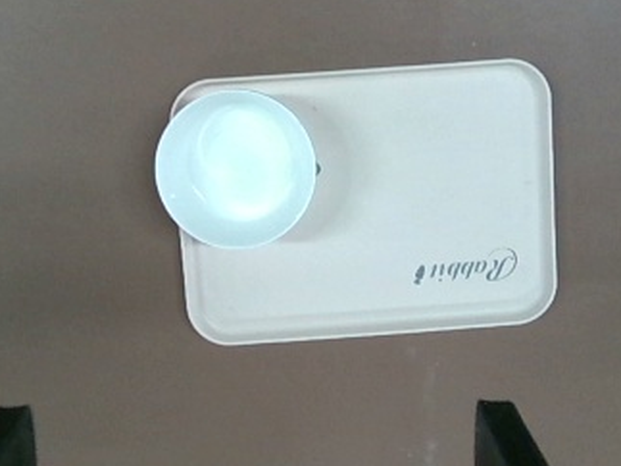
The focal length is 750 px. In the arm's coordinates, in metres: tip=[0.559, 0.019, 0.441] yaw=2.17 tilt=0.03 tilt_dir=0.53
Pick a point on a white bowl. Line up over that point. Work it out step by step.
White bowl: pixel (233, 156)
Where the gripper would land: (294, 153)
Gap right in the image ≈ -0.048 m
Gap up in the image ≈ -0.003 m
Image right, in the arm's axes = (cos(yaw), sin(yaw)) = (cos(2.17), sin(2.17)) = (-0.564, 0.826)
Image up, in the arm's axes = (-sin(yaw), cos(yaw)) = (-0.826, -0.564)
Move = gap right × image right + gap up × image up = -0.048 × (-0.564, 0.826) + (-0.003) × (-0.826, -0.564) = (0.030, -0.038) m
Target = tip + move = (0.559, 0.019) + (0.030, -0.038) = (0.589, -0.019) m
Length of the move = √(0.030² + (-0.038)²) = 0.048 m
Lined up already (within 0.02 m)? 0.048 ≥ 0.02, so no
